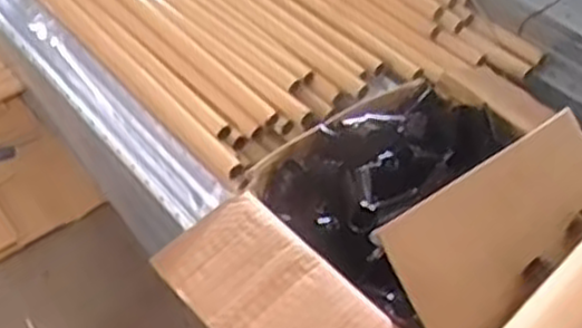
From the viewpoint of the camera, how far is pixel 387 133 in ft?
3.29

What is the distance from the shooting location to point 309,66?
3.958 ft

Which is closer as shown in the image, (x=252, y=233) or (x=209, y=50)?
(x=252, y=233)

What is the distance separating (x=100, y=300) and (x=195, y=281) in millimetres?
299

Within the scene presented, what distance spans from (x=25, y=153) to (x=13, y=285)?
0.26 meters

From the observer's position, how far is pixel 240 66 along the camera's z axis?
47.72 inches

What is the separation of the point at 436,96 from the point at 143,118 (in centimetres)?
41.0

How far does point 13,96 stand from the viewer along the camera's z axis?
141.5 centimetres

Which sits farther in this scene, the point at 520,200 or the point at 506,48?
the point at 506,48

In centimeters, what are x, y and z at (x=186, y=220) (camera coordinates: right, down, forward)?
(-13.2, 7.1, 107.0)

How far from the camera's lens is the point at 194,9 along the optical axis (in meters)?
1.31

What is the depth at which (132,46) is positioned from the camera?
126.5 cm

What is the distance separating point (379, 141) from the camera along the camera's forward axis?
954 mm

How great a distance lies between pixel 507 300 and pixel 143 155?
0.54 m

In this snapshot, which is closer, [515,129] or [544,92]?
[515,129]

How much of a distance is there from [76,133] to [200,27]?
0.806 ft

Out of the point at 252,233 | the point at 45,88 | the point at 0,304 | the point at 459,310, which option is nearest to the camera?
the point at 459,310

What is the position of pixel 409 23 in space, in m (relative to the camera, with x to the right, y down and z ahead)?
(0.180, -0.213, 1.275)

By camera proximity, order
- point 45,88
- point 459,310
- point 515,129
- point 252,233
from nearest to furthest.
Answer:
point 459,310
point 252,233
point 515,129
point 45,88

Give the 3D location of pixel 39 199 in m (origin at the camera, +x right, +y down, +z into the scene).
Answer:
(-0.377, 0.052, 1.269)

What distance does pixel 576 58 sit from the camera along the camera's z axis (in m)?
1.23

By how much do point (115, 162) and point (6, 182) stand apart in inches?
9.76

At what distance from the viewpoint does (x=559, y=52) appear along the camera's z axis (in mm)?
1240
